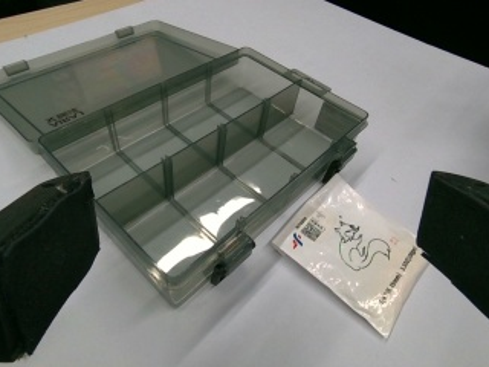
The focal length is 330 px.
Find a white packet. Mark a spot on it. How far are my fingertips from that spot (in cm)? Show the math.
Where the fingertips would meet: pixel (266, 189), depth ≈ 11.2 cm
White packet: pixel (356, 251), depth ≈ 21.4 cm
Forward = object depth − fingertip depth = 21.4 − 11.2 = 10.2 cm
Right of the fingertips ≈ 6.8 cm
Down from the fingertips ≈ 4.2 cm
Total distance = √(forward² + right² + down²) = √(10.2² + 6.8² + 4.2²) = 13.0 cm
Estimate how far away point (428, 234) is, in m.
0.084
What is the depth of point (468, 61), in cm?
42.7
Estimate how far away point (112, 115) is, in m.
0.235
